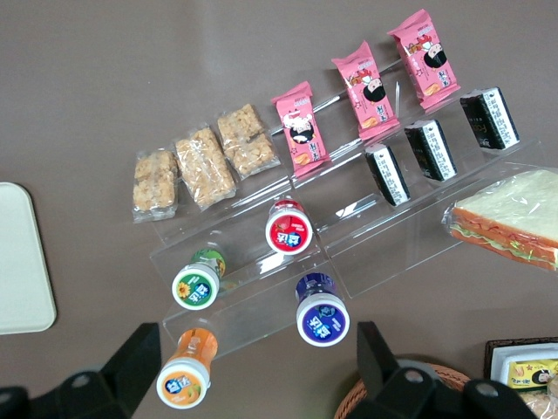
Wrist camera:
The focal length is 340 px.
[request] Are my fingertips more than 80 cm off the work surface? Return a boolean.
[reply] False.
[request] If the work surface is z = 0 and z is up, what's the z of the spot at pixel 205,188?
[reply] About 5.0 cm.
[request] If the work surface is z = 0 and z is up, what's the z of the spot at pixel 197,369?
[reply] About 22.9 cm.
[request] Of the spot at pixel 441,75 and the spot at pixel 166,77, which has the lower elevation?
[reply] The spot at pixel 166,77.
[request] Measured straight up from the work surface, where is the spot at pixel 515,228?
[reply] About 23.2 cm.
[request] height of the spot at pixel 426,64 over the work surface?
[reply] About 6.8 cm.
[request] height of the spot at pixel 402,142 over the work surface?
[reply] About 1.7 cm.
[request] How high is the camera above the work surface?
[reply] About 55.4 cm.
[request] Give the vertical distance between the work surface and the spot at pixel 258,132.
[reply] About 3.6 cm.
